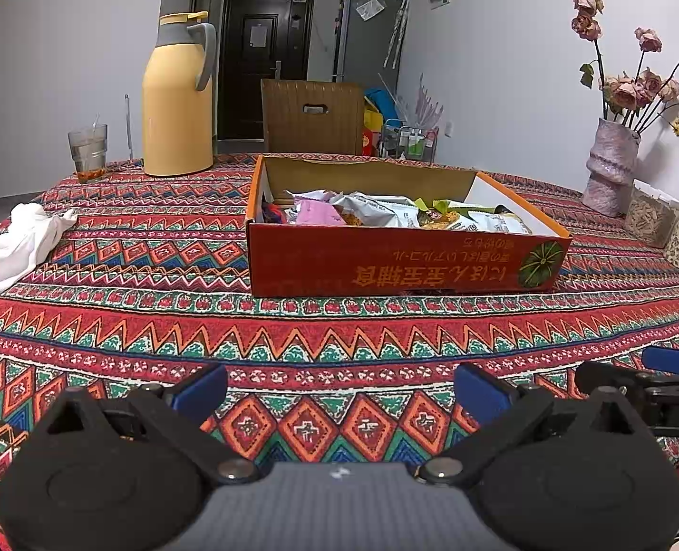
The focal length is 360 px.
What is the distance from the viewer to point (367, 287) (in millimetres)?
307

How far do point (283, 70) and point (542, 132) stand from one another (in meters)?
4.026

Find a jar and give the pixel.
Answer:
[649,215]

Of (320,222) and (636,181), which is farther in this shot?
(636,181)

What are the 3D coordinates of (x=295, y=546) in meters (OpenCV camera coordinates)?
(-0.006, 0.039, 0.040)

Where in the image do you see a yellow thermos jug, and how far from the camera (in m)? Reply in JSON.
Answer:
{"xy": [179, 99], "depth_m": 0.515}

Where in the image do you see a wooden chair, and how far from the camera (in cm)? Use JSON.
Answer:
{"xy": [312, 115], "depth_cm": 118.5}

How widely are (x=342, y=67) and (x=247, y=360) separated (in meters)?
3.077

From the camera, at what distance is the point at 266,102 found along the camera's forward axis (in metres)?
1.107

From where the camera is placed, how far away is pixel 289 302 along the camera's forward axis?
11.65 inches

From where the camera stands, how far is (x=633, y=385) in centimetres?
12.2

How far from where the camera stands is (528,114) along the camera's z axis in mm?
1181

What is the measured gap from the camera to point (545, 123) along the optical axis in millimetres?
1085

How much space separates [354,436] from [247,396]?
7.0cm

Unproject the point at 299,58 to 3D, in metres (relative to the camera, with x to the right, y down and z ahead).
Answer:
(-0.537, -2.888, 4.069)

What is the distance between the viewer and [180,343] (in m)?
0.239

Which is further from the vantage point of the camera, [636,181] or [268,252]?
[636,181]

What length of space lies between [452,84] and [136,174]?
6.113 ft

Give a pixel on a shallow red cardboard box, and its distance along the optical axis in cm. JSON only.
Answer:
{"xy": [395, 270], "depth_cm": 29.9}

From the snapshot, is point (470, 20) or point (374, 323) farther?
point (470, 20)

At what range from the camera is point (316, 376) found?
0.229m

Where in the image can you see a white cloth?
(24, 243)

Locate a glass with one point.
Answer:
[88, 151]
